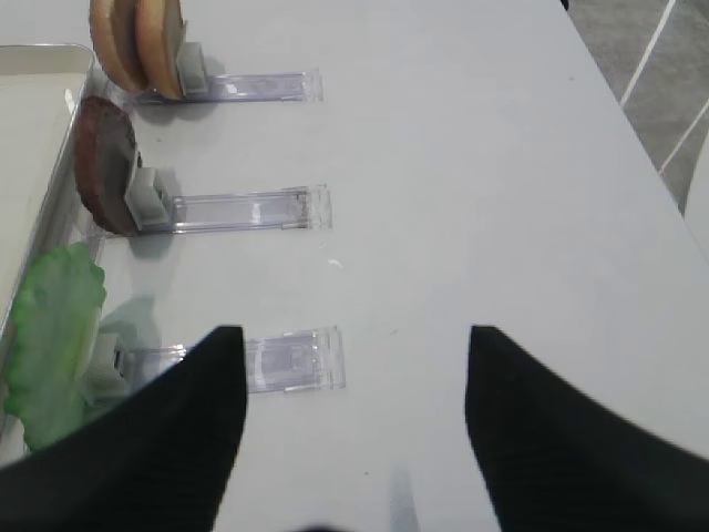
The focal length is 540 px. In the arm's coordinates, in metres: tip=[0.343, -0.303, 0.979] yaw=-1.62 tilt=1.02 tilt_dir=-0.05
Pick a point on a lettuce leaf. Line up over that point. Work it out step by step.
Lettuce leaf: at (50, 333)
Spot straight below the gripper: (351, 530)
Error right in the picture ≈ -0.144 m
Error up in the picture ≈ 0.069 m
Picture right, in the arm's axes = (cos(yaw), sin(yaw)) = (cos(-1.62), sin(-1.62)) = (-0.049, -0.999)
Picture up, in the arm's axes = (-sin(yaw), cos(yaw)) = (0.999, -0.049)
Move = error right × picture right + error up × picture up = -0.144 × (-0.049, -0.999) + 0.069 × (0.999, -0.049) = (0.076, 0.140) m
Target = tip + move = (0.343, -0.303) + (0.076, 0.140) = (0.419, -0.163) m
Length of the move = √(0.076² + 0.140²) = 0.159 m
Lined up to begin with (within 0.02 m)? 0.159 ≥ 0.02, so no
